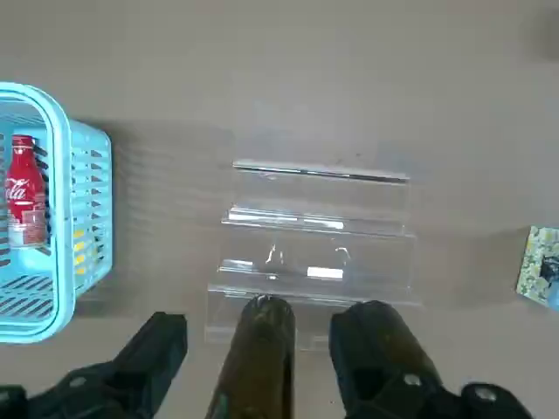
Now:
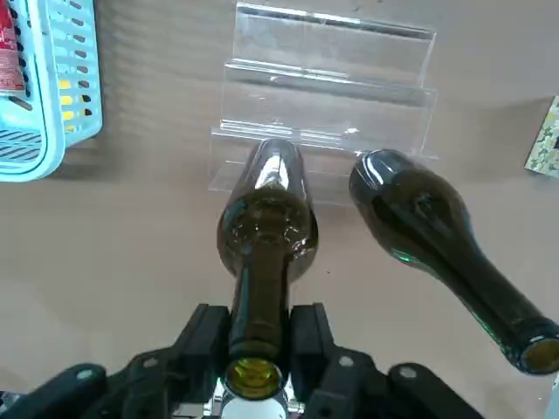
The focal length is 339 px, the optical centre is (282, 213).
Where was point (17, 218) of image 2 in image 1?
[24, 353]
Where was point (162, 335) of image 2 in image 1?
out of view
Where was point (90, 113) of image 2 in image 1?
[102, 259]
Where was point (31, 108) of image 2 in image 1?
[49, 254]
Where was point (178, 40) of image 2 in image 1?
[183, 193]
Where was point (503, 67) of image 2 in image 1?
[478, 204]
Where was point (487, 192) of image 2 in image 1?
[483, 316]
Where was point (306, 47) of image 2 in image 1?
[296, 194]
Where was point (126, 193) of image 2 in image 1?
[130, 327]
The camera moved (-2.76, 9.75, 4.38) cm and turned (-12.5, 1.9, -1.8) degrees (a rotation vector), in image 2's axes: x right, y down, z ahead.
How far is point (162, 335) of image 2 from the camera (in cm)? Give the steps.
Match in image 1: out of view, so can't triangulate
Depth by eye: about 69.6 cm
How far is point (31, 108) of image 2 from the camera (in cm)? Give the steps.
Match in image 1: (49, 254)
Lens distortion: small
With the camera's turn undone = (49, 254) rotated by (12.5, -1.9, 1.8) degrees = (32, 172)
Shift in y = 172 - 108 = 64 px
Pixels from centre = 172 - 213 = -41 px
Depth = (focal length * move down - pixels from centre * move ahead) / shift = (339 * 9.75 - (-41) * 4.38) / 64 = (3305.25 - (-179.58)) / 64 = 3484.83 / 64 = 54.5 cm
